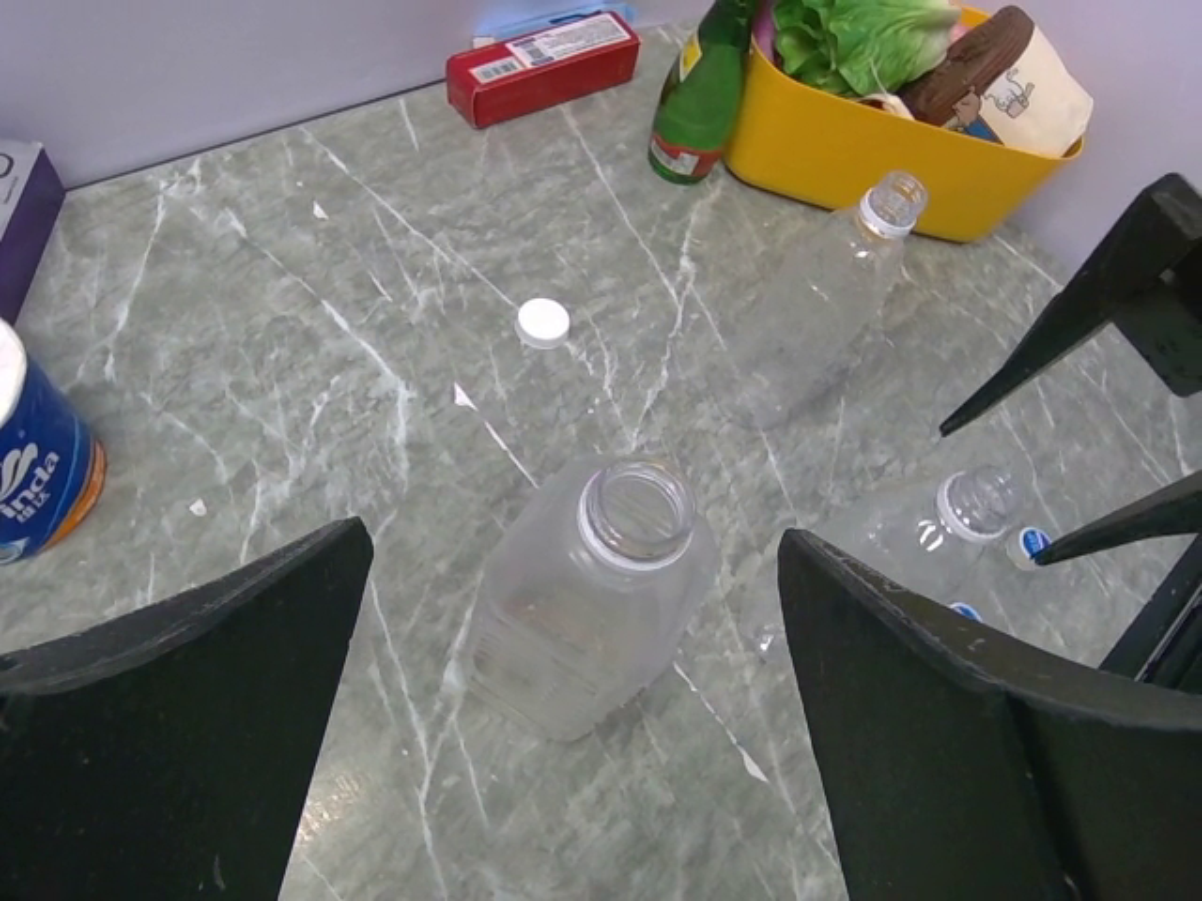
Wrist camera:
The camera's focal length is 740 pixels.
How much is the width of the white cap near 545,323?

Approximately 3.8 cm.

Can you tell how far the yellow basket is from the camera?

Approximately 61.9 cm.

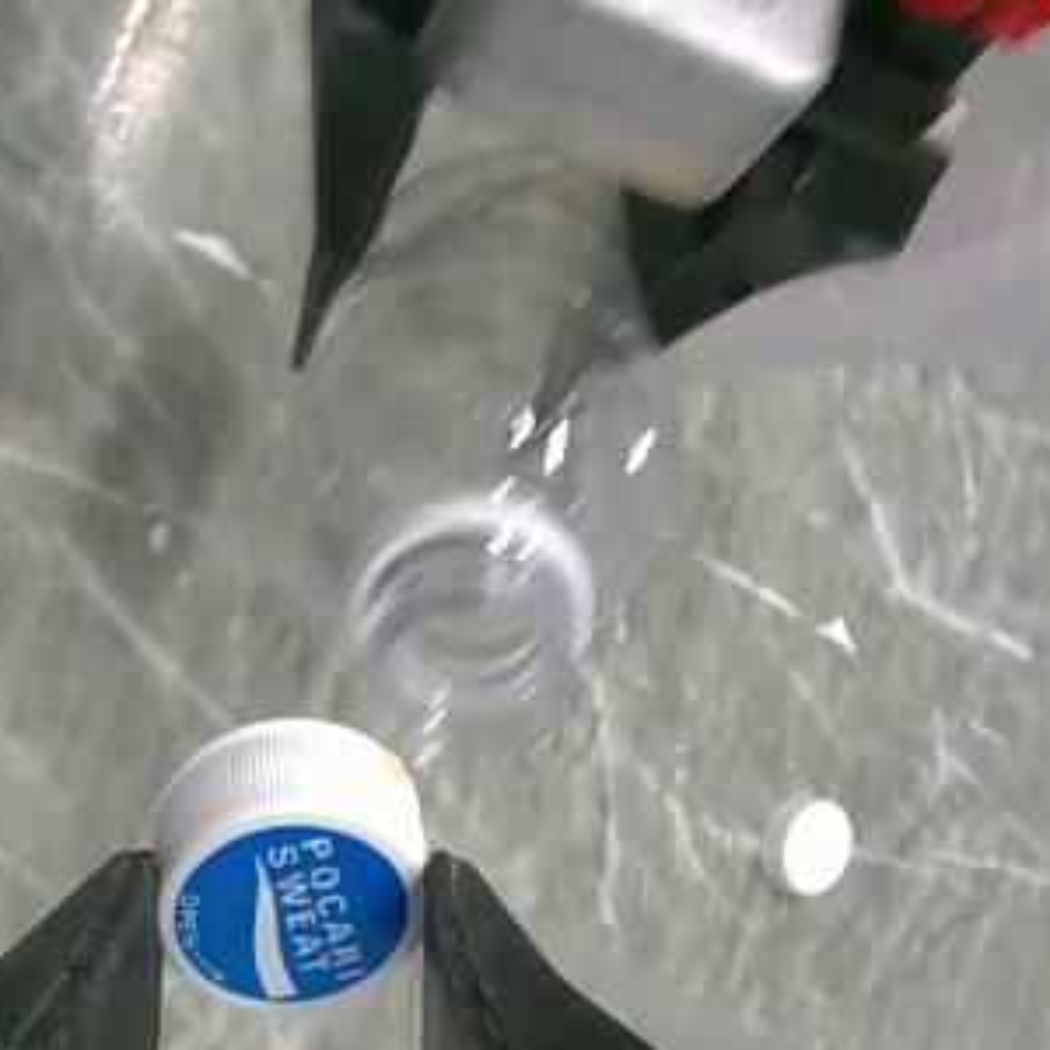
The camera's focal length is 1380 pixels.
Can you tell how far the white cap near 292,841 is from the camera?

Approximately 14.0 cm.

